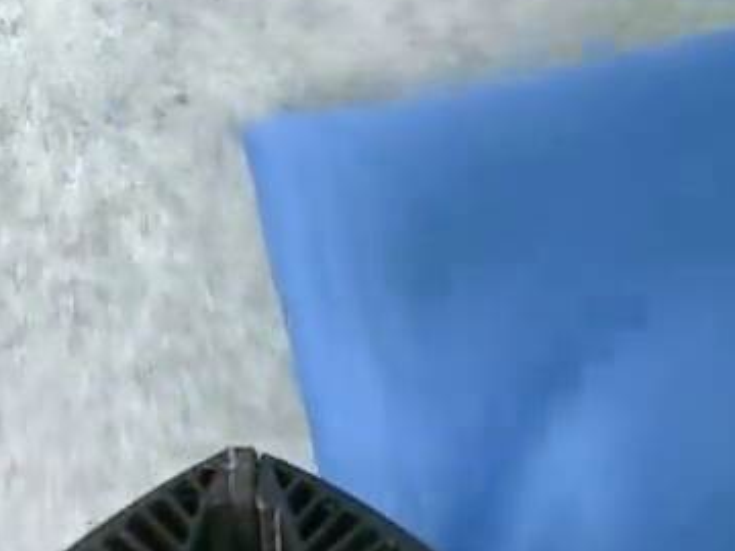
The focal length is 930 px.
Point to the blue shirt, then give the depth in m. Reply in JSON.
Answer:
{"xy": [648, 352], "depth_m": 0.158}

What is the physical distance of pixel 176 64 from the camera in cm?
17.3

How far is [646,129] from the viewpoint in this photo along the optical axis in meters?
0.170

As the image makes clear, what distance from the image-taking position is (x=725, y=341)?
0.520ft

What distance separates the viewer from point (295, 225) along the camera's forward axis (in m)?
0.173

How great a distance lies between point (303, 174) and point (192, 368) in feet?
0.143

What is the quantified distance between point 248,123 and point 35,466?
8.0 centimetres

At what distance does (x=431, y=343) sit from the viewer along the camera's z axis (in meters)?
0.159

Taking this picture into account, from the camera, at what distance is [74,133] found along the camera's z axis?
0.174 metres

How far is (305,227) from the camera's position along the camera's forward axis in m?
0.173

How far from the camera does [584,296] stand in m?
0.159

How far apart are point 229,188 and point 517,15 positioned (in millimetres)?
62

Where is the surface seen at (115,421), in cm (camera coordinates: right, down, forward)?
(-5.0, 2.9, 18.0)

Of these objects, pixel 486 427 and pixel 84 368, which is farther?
pixel 84 368

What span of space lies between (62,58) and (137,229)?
0.113 feet

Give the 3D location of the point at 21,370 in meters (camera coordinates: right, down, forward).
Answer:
(-0.068, 0.019, 0.178)

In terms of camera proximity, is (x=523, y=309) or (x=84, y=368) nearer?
(x=523, y=309)
